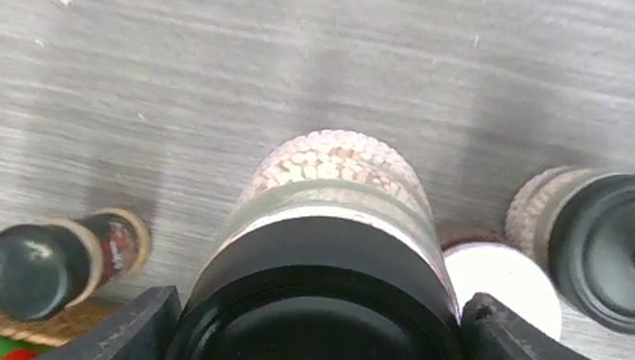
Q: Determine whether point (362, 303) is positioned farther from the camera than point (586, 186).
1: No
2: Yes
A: 1
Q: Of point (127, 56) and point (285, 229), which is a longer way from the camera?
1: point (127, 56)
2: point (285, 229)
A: 1
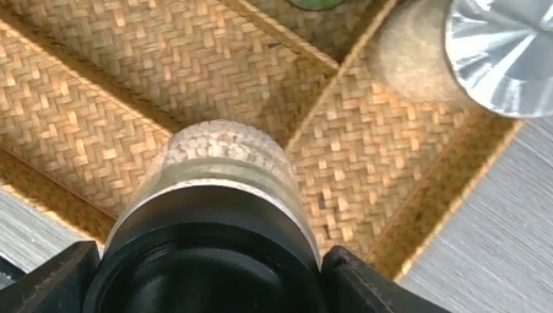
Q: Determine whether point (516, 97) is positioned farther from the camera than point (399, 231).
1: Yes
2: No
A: 2
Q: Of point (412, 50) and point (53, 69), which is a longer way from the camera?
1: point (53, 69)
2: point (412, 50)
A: 1
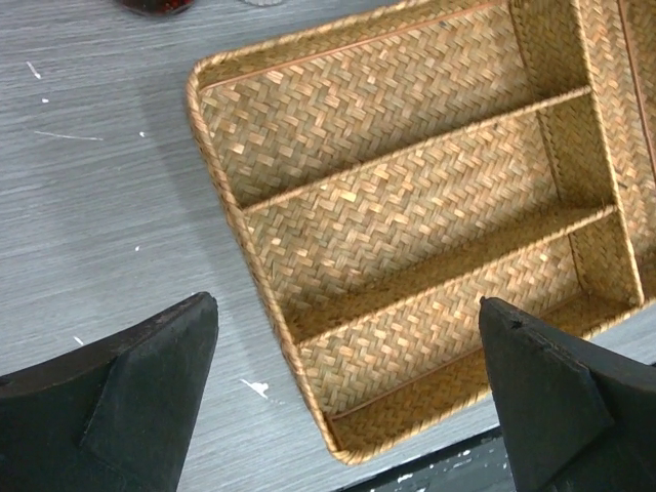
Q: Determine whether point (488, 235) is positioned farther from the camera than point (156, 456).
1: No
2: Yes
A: 2
